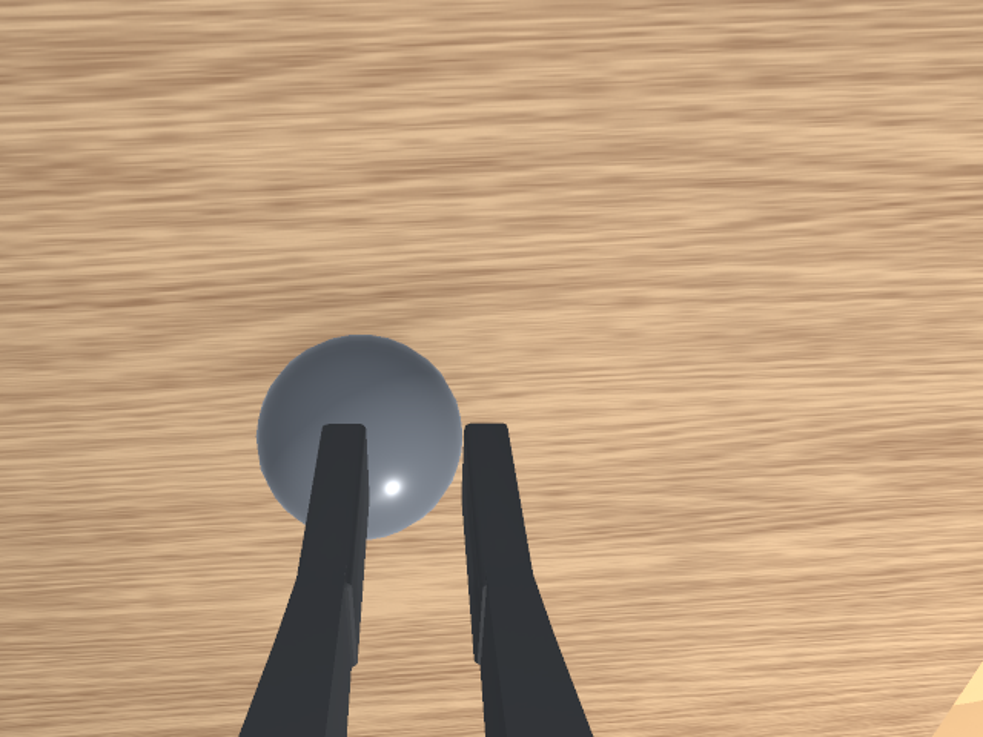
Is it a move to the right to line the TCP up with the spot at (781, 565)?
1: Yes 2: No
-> 1
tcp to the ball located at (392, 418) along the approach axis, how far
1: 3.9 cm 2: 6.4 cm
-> 1
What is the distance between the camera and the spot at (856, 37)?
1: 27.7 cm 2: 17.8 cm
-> 2
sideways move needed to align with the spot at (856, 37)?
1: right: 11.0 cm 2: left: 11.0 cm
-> 1
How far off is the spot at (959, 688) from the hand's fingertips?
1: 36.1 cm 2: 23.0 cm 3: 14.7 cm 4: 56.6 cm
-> 1
